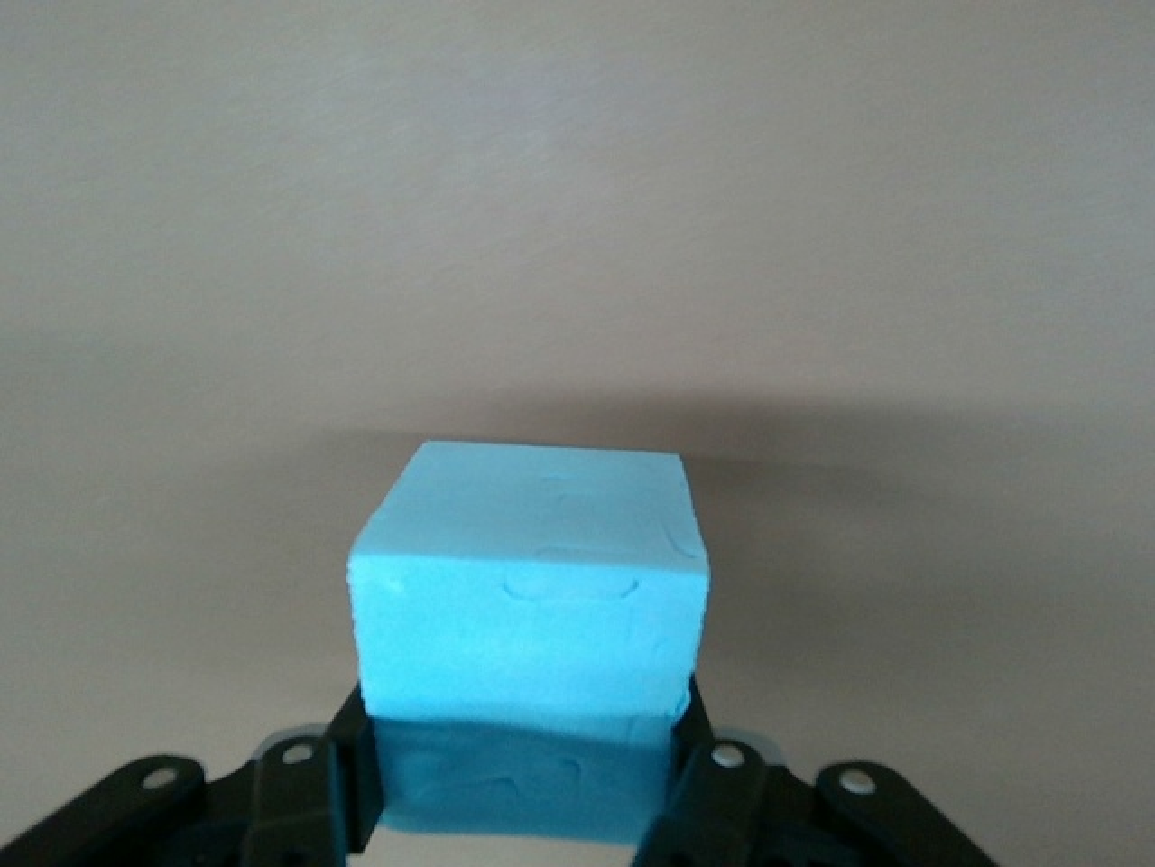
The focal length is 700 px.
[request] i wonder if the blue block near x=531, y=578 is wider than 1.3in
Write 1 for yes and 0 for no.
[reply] 1
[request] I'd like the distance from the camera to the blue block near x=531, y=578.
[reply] 5in
